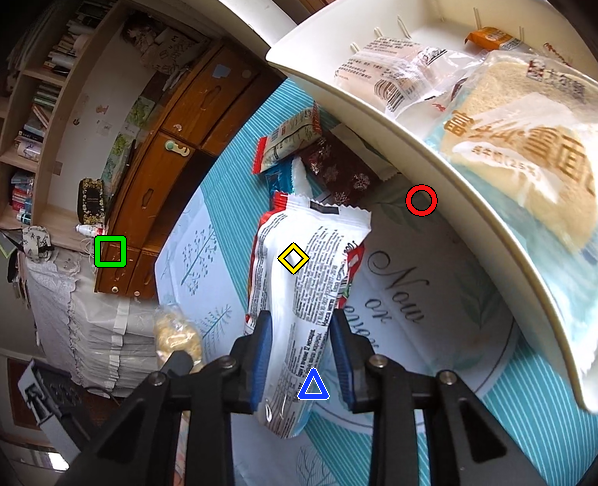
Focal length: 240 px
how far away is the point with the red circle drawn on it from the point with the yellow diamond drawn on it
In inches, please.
4.0 inches.
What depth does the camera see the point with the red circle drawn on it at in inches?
5.9 inches.
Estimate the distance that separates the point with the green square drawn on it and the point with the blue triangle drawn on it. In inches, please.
39.4 inches.
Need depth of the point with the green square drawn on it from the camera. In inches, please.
29.1 inches.
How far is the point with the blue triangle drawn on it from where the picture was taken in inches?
4.2 inches.
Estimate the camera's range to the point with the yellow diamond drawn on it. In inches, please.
4.7 inches.
